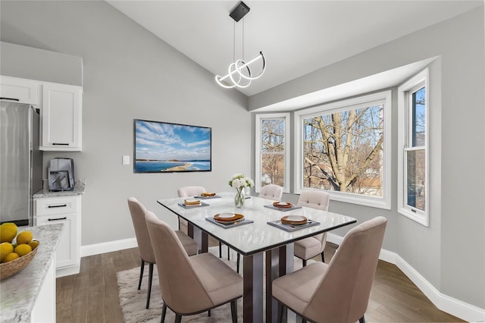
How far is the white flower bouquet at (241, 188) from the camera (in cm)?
231.1
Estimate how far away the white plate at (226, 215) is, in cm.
184.0
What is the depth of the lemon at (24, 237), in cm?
86.7
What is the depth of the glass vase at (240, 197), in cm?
231.6
